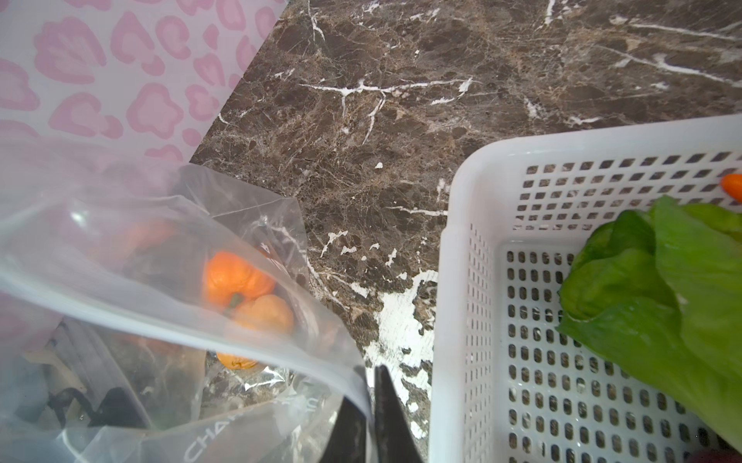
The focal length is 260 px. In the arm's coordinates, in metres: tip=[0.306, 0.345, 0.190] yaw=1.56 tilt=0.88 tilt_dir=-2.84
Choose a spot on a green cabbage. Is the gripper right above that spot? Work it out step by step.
Green cabbage: at (650, 293)
Spot straight below the gripper: (431, 352)
Offset right in the picture ≈ 0.130 m
Offset up in the picture ≈ 0.033 m
Picture right, in the arm's axes = (cos(yaw), sin(yaw)) = (cos(1.56), sin(1.56)) = (0.011, 1.000)
Picture up, in the arm's axes = (-sin(yaw), cos(yaw)) = (-1.000, 0.011)
Move = offset right × picture right + offset up × picture up = 0.130 × (0.011, 1.000) + 0.033 × (-1.000, 0.011) = (-0.032, 0.130) m
Target = tip + move = (0.306, 0.345) + (-0.032, 0.130) = (0.274, 0.475) m
Length of the move = √((-0.032)² + 0.130²) = 0.134 m
Lined up (within 0.02 m)? 0.134 ≥ 0.02, so no
